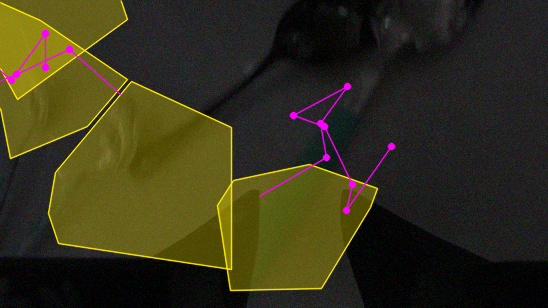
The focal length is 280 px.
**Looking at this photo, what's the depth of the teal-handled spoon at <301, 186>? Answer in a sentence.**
It's roughly 0.13 metres from the lens.

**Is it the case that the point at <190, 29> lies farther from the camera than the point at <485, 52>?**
Yes

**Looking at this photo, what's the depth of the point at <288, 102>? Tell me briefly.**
0.14 metres or so.

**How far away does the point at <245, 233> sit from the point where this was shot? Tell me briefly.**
Depth: 0.08 metres.

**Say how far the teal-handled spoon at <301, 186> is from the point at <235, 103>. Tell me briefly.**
Close to 0.06 metres.

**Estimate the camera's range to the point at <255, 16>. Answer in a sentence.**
I'd estimate 0.15 metres.

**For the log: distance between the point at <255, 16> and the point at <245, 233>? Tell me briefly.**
approx 0.12 metres

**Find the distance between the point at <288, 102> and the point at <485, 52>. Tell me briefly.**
Estimated: 0.09 metres.

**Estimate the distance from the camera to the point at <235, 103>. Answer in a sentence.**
I'd estimate 0.15 metres.

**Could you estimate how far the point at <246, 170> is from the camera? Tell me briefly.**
0.15 metres from the camera.

